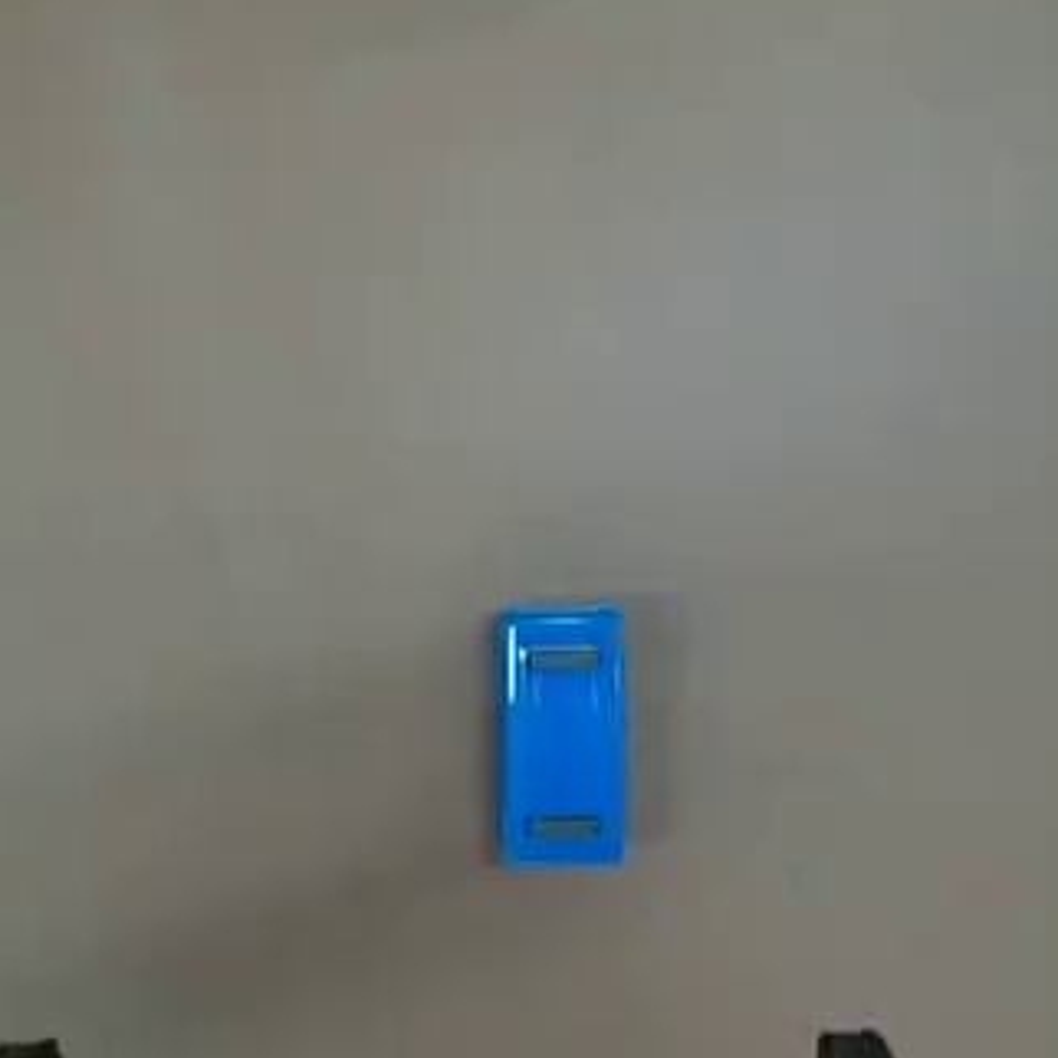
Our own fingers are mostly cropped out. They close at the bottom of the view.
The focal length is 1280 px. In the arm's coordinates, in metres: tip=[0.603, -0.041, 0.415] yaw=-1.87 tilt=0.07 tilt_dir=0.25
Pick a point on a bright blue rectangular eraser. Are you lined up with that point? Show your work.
Bright blue rectangular eraser: pixel (560, 655)
Going straight down, the gripper lands at: (538, 677)
Gap right in the picture ~ 0.009 m
Gap up in the picture ~ 0.009 m
Picture right, in the arm's axes = (cos(yaw), sin(yaw)) = (cos(-1.87), sin(-1.87)) = (-0.295, -0.956)
Picture up, in the arm's axes = (-sin(yaw), cos(yaw)) = (0.956, -0.295)
Move = gap right * picture right + gap up * picture up = 0.009 * (-0.295, -0.956) + 0.009 * (0.956, -0.295) = (0.006, -0.011) m
Target = tip + move = (0.603, -0.041) + (0.006, -0.011) = (0.609, -0.052) m
Distance to move = sqrt(0.006**2 + (-0.011)**2) = 0.013 m
Lined up (within 0.02 m)? 0.013 < 0.02, so yes
